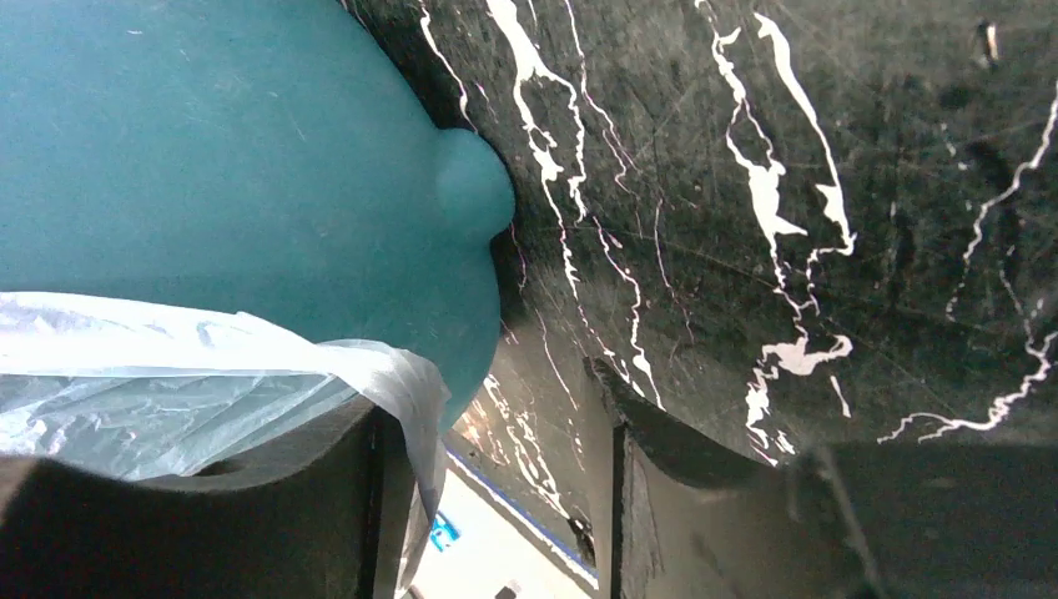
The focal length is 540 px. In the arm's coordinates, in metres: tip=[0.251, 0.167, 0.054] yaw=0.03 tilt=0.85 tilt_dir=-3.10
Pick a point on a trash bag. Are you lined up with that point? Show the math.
Trash bag: at (200, 398)
Spot straight below the gripper: (603, 292)
Offset right in the picture ≈ -0.030 m
Offset up in the picture ≈ 0.018 m, ignoring height (the point only appears below the landing spot because of the viewpoint)
Picture right, in the arm's axes = (cos(yaw), sin(yaw)) = (cos(0.03), sin(0.03)) = (1.000, 0.030)
Picture up, in the arm's axes = (-sin(yaw), cos(yaw)) = (-0.030, 1.000)
Move = offset right × picture right + offset up × picture up = -0.030 × (1.000, 0.030) + 0.018 × (-0.030, 1.000) = (-0.031, 0.017) m
New position = tip + move = (0.251, 0.167) + (-0.031, 0.017) = (0.220, 0.184) m
Length of the move = √((-0.031)² + 0.017²) = 0.035 m
Lined up (within 0.02 m)? 0.035 ≥ 0.02, so no
